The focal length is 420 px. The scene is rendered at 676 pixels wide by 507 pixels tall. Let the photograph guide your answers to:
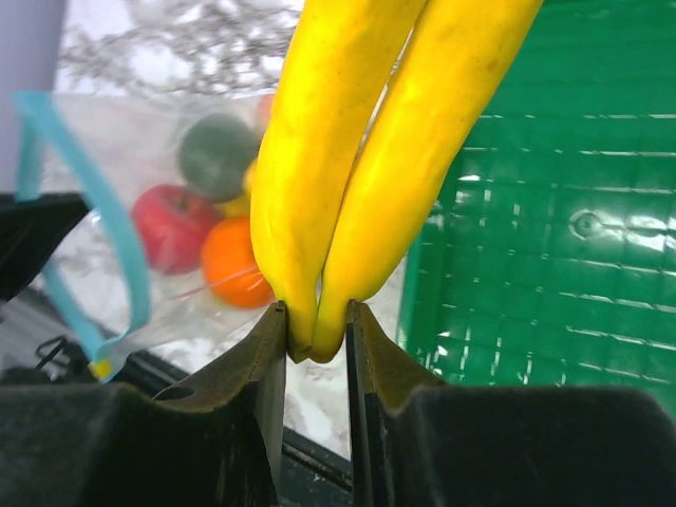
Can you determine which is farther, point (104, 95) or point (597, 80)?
point (104, 95)

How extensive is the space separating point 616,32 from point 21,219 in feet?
1.46

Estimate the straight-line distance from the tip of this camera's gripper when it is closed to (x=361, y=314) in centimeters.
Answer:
2.7

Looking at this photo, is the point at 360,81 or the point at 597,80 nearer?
the point at 360,81

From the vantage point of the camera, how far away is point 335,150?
0.470 feet

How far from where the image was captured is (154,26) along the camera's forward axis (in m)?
0.52

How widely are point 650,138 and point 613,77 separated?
5.4 centimetres

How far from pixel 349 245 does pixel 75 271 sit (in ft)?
1.94

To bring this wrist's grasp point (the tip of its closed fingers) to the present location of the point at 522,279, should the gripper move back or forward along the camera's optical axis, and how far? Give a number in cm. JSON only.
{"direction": "forward", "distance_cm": 18.8}

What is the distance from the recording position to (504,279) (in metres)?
0.34

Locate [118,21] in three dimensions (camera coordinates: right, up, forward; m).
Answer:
(-0.296, 0.312, 0.543)

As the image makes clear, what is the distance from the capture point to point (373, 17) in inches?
4.96

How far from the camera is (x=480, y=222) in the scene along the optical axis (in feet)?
1.15

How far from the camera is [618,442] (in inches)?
1.19

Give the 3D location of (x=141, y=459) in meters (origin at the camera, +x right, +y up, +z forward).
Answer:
(-0.021, -0.021, 0.043)

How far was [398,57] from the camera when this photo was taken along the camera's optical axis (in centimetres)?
13.9

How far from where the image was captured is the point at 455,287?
359 mm

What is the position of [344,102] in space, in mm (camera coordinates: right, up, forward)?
(1, 51, 138)

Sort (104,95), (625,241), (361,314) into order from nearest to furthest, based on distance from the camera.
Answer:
1. (361,314)
2. (625,241)
3. (104,95)

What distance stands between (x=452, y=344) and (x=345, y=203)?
0.827 ft

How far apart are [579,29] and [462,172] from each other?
0.14 meters

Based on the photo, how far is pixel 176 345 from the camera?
50.6cm

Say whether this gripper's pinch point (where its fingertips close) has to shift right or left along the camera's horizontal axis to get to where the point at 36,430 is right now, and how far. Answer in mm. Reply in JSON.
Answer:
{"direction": "left", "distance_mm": 17}

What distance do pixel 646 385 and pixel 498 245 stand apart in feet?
0.48

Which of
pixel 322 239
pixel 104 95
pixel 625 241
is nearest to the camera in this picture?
pixel 322 239

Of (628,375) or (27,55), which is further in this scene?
(27,55)

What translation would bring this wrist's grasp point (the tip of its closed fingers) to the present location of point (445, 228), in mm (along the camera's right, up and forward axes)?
(97, 44, 213)
